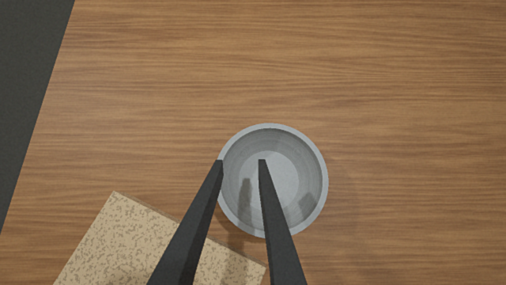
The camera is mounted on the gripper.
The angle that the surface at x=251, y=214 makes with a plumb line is 42°.
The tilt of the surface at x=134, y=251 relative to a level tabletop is 0°.
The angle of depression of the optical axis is 72°.
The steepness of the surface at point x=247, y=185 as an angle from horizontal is 0°.
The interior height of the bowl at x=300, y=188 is 2.2 centimeters.
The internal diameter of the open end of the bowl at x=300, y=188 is 8.5 centimeters.
